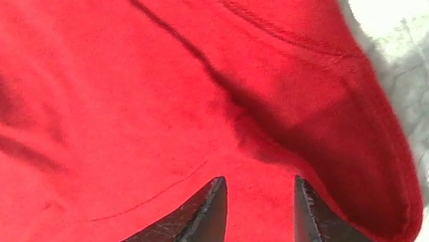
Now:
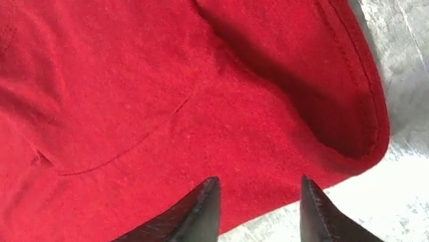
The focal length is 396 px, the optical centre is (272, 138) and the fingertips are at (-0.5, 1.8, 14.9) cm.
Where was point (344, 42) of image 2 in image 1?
[371, 117]
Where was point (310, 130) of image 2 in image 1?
[335, 203]
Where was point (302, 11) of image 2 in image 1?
[325, 84]
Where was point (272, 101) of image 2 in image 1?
[295, 171]
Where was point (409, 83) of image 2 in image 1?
out of view
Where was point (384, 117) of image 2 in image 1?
[416, 193]
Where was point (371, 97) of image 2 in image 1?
[401, 173]
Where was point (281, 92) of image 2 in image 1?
[304, 163]
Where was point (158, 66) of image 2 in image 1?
[173, 127]
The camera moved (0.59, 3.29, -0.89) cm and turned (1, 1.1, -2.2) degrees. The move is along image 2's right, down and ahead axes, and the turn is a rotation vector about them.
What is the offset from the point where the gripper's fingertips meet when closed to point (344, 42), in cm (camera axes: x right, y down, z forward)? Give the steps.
Same point in image 1: (371, 117)
Lens distortion: small
Without the rotation = (371, 117) rotated by (-1, -1.1, 2.2) degrees = (363, 128)
Disparity in y = 128 - 42 = 86 px
Pixels from centre = 128 - 138 = -10 px
Depth = (focal length · move down - pixels from centre · move ahead) / disparity = (396 · 3.29 - (-10) · (-0.89)) / 86 = (1302.84 - 8.9) / 86 = 1293.94 / 86 = 15.0 cm
Right of the camera = (x - centre x) · depth / focal length = (344 - 272) · 15.0 / 396 = 2.7 cm
Down from the camera = (y - centre y) · depth / focal length = (42 - 138) · 15.0 / 396 = -3.6 cm
From the fingertips = (right, down, depth) - fingertips = (2.7, -3.6, 15.0) - (-0.5, 1.8, 14.9) = (3.2, -5.4, 0.1) cm
If I closed now, would that point be between the fingertips? no
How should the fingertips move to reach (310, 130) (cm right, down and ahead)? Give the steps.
Same point in image 1: (335, 203)
Lens distortion: small
Without the rotation = (335, 203) rotated by (-1, -1.1, 2.2) degrees = (325, 212)
Disparity in y = 212 - 130 = 82 px
Pixels from centre = 212 - 138 = 74 px
Depth = (focal length · move down - pixels from centre · move ahead) / disparity = (396 · 3.29 - 74 · (-0.89)) / 82 = (1302.84 - (-65.86)) / 82 = 1368.7 / 82 = 16.7 cm
Right of the camera = (x - centre x) · depth / focal length = (310 - 272) · 16.7 / 396 = 1.6 cm
Down from the camera = (y - centre y) · depth / focal length = (130 - 138) · 16.7 / 396 = -0.3 cm
From the fingertips = (right, down, depth) - fingertips = (1.6, -0.3, 16.7) - (-0.5, 1.8, 14.9) = (2.1, -2.1, 1.8) cm
If I closed now, would that point be between the fingertips? no
